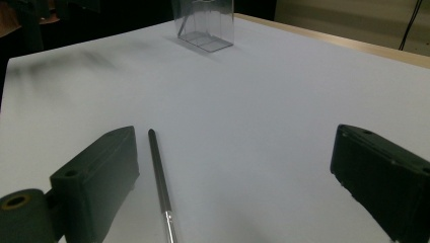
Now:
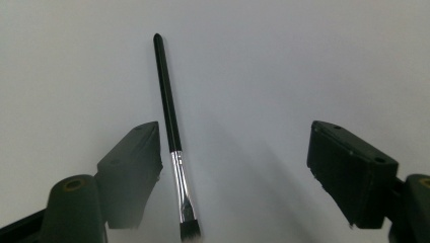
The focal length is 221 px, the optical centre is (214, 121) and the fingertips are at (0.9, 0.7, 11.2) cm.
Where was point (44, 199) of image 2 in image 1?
out of view
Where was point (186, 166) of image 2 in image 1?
[176, 225]
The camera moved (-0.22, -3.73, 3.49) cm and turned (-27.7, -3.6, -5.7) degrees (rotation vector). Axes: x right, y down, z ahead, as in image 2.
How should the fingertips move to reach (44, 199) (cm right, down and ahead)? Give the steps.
Same point in image 1: out of view, so can't triangulate
Depth ≈ 13.7 cm
Right of the camera ≈ -10.7 cm
Down from the camera ≈ 4.9 cm
From the fingertips = (right, down, depth) - fingertips = (-10.7, 4.9, 13.7) - (0.9, 0.7, 11.2) = (-11.6, 4.2, 2.5) cm
Is that point where the fingertips would close? no
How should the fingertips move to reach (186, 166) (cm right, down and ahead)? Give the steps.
Same point in image 1: (176, 225)
Lens distortion: small
Without the rotation = (176, 225) rotated by (27.7, 3.6, 5.7) degrees = (189, 108)
Parallax in y = 108 - 166 = -58 px
Pixels from centre = 108 - 121 = -13 px
Depth = (focal length * move down - pixels from centre * move ahead) / parallax = (221 * (-3.73) - (-13) * 3.49) / (-58) = (-824.33 - (-45.37)) / (-58) = -778.96 / (-58) = 13.4 cm
Right of the camera = (x - centre x) * depth / focal length = (186 - 214) * 13.4 / 221 = -1.7 cm
Down from the camera = (y - centre y) * depth / focal length = (166 - 121) * 13.4 / 221 = 2.7 cm
From the fingertips = (right, down, depth) - fingertips = (-1.7, 2.7, 13.4) - (0.9, 0.7, 11.2) = (-2.6, 2.0, 2.2) cm
Is that point where the fingertips would close? no
